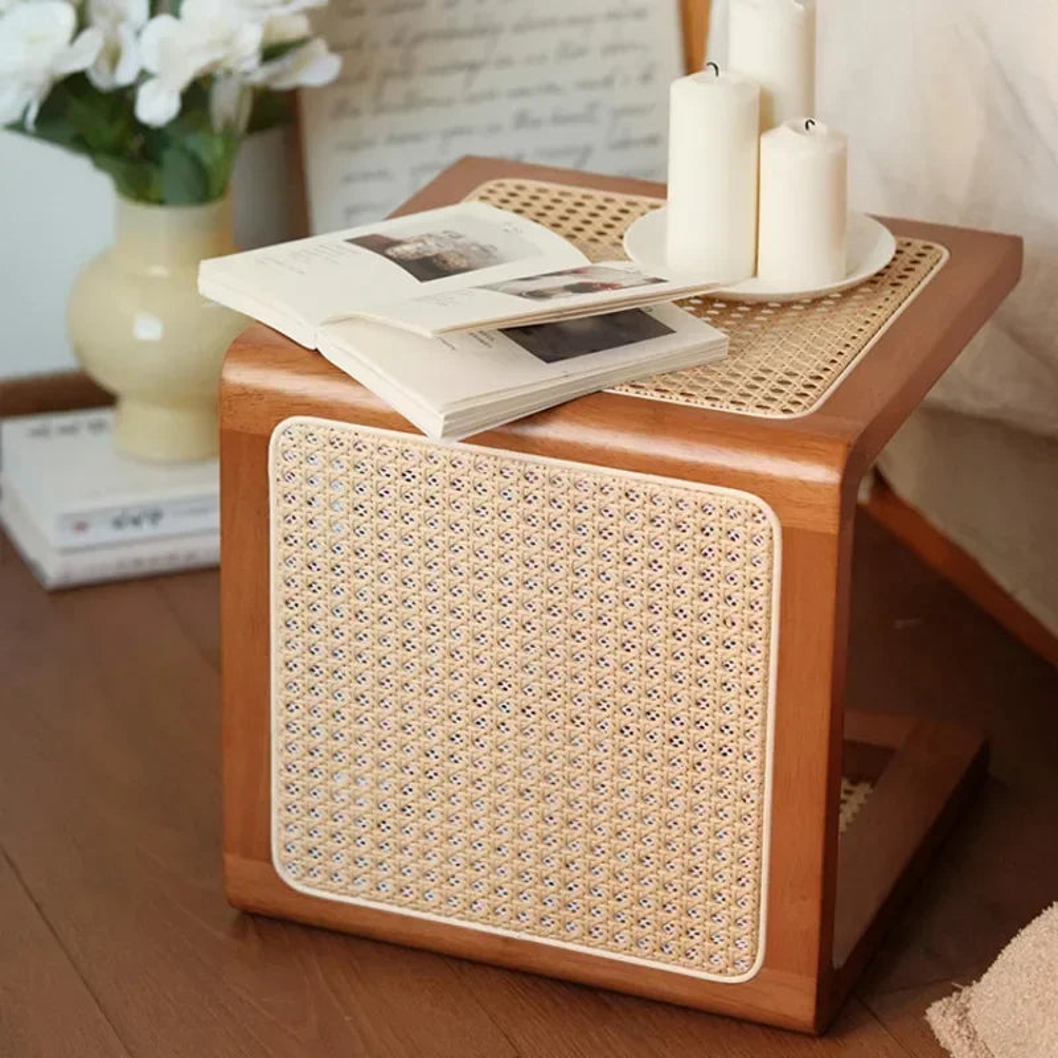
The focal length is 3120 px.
true length of the white pillar candle at (712, 175) ... 0.14 m
object width the short candle at (803, 205) ... 0.05 m
bigger of the ceramic vase at (158, 327) and the white ceramic plate at (754, 288) ... the ceramic vase
estimated width of the white pillar candle at (712, 175) ... 0.05 m
max dimension of the short candle at (803, 205) ... 0.11 m
